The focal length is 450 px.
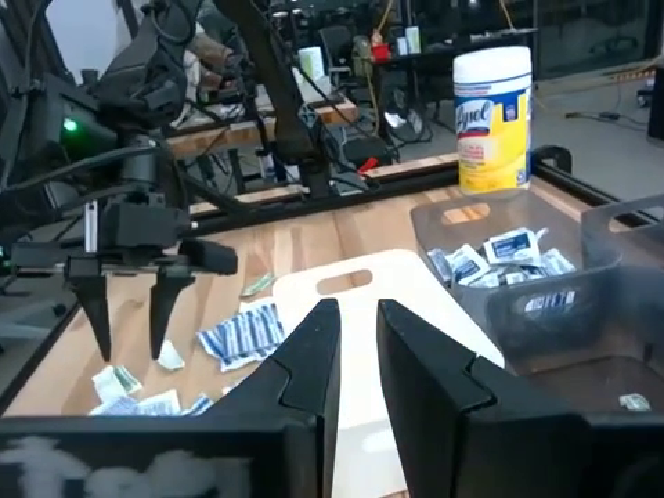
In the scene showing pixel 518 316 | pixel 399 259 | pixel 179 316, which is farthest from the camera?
pixel 179 316

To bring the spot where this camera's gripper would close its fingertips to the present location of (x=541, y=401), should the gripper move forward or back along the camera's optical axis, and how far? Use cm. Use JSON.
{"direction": "back", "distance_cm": 4.7}

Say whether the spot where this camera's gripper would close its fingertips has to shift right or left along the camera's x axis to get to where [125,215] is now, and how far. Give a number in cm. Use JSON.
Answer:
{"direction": "left", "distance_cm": 17.0}

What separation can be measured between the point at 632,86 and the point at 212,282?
5.118m

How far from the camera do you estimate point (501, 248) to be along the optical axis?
1.546 ft

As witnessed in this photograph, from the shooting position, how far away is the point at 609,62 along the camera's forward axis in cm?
482.1

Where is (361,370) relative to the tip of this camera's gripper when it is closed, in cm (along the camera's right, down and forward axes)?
(1.8, 9.2, 30.0)

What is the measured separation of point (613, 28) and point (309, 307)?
5.687 m

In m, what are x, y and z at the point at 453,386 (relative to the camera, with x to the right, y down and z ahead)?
(0.018, 0.020, 0.067)

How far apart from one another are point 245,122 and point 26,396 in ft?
4.869

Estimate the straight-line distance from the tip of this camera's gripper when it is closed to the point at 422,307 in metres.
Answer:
0.288

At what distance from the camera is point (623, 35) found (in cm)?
470.7

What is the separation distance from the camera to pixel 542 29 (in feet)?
15.312

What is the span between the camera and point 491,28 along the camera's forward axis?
454.8cm

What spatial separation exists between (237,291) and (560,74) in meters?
5.358

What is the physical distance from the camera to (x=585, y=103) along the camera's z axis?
4.220m

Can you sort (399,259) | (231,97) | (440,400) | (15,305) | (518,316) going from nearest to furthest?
1. (440,400)
2. (518,316)
3. (399,259)
4. (231,97)
5. (15,305)

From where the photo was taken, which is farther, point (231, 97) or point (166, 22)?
point (231, 97)

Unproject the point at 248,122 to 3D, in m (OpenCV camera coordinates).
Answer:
(-0.333, -0.503, 1.783)

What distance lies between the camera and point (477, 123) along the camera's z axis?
65.6cm

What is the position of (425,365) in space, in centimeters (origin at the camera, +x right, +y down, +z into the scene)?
(1.5, 1.9, 7.4)

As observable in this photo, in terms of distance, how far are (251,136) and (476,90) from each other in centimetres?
125.3

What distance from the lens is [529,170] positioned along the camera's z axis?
70.3 centimetres

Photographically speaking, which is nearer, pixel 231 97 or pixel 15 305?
pixel 231 97

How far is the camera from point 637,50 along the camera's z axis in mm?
4768

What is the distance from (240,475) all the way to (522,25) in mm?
5517

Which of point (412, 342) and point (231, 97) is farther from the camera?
point (231, 97)
